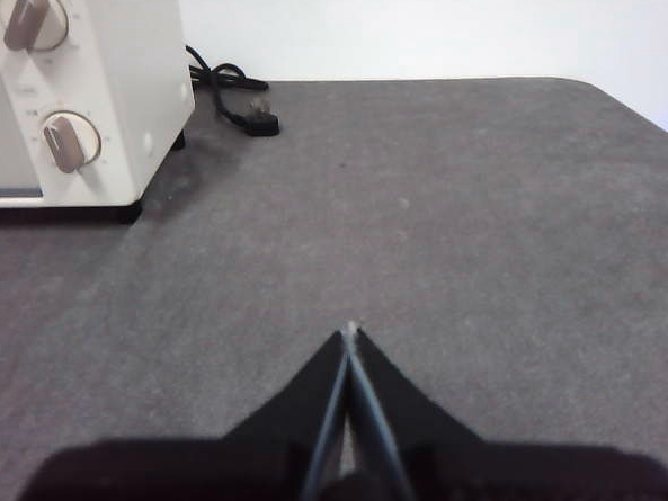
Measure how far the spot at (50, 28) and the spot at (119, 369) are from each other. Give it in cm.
20.1
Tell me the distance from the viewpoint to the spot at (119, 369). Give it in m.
0.280
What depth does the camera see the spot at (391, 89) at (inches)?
27.5
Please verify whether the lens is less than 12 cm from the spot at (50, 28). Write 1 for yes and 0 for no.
0
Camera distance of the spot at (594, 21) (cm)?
69.5
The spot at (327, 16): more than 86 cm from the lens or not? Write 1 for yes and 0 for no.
0
